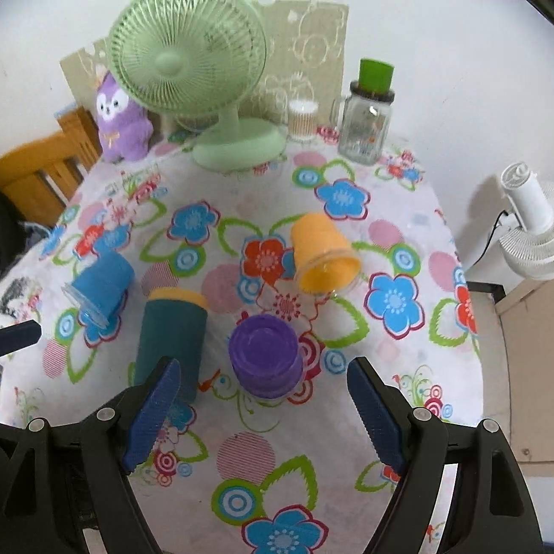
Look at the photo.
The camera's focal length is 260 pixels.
At full length, the orange cup near column 322, row 255 measures close to 0.090m.
From the blue cup near column 101, row 286 to the purple cup near column 265, row 356 it is 0.205m.
The range from the camera to the purple cup near column 265, row 356 is 0.188m.
